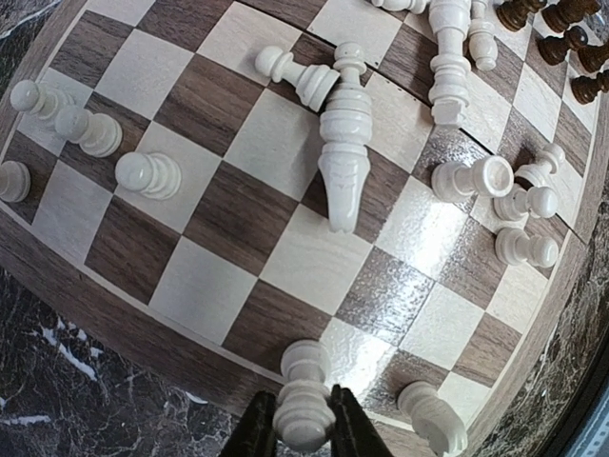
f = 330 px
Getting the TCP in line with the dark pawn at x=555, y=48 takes 5 in right and 5 in up.
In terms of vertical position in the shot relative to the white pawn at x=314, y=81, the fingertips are further down.
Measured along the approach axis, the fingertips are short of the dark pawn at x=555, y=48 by 3 in.
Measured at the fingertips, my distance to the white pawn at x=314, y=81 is 4 in.
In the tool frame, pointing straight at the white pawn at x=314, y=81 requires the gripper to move up.
